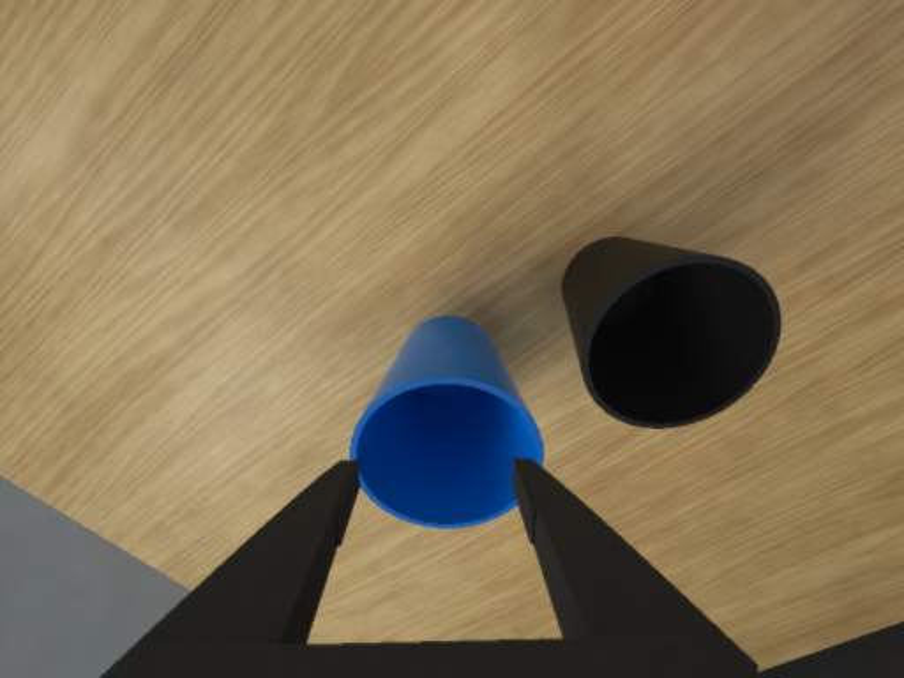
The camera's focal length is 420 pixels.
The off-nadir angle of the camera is 26°.
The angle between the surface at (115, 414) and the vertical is 90°.
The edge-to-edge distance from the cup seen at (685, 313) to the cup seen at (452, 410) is 2.6 cm.
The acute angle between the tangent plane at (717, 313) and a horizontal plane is 82°.
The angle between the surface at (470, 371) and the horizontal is 83°.
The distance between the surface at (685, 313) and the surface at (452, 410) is 14.3 cm.
